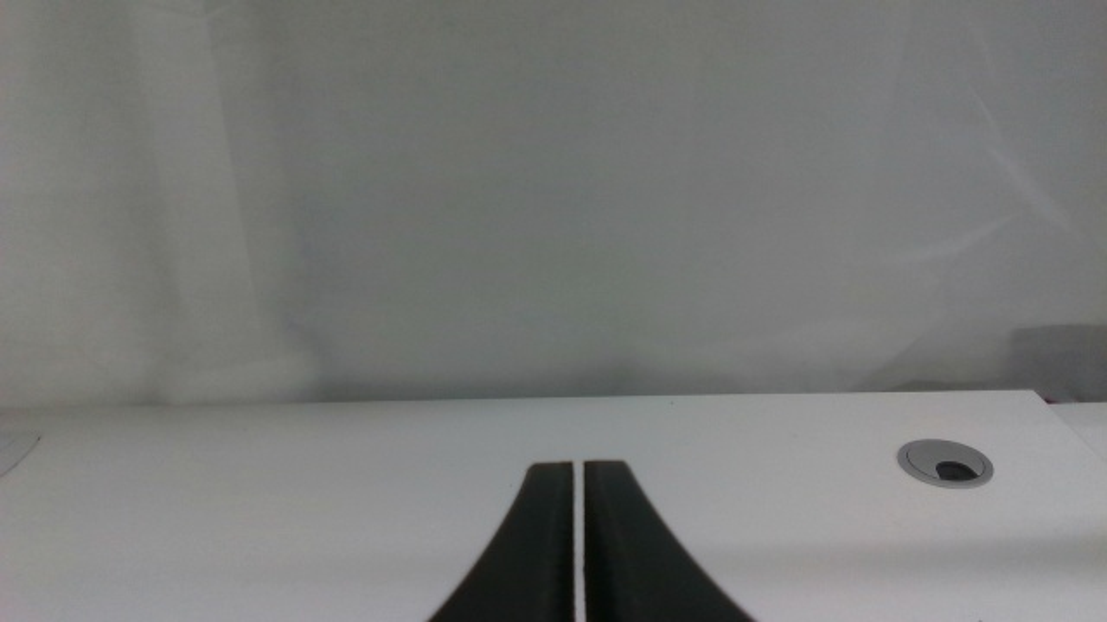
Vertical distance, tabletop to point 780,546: 0.000 meters
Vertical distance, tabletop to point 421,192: 0.171 meters
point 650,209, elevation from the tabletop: 0.149 meters
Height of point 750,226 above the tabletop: 0.131 meters
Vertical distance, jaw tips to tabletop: 0.221 meters
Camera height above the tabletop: 0.295 meters
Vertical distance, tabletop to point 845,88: 0.227 meters
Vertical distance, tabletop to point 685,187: 0.164 meters
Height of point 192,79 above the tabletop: 0.261 meters
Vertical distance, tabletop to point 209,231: 0.151 meters
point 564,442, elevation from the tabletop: 0.000 meters
